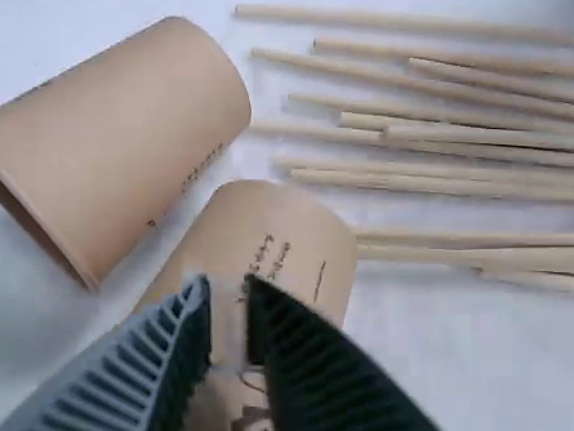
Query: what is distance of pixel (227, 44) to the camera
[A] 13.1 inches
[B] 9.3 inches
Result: [B]
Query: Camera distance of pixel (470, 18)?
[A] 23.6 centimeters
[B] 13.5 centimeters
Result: [A]
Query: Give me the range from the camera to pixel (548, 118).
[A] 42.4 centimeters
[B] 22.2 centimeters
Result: [B]
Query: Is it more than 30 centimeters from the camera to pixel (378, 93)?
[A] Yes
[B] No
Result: [B]
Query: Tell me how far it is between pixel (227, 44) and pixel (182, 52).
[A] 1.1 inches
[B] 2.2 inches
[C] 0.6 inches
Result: [B]
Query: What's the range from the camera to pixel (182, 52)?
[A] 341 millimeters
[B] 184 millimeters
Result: [B]
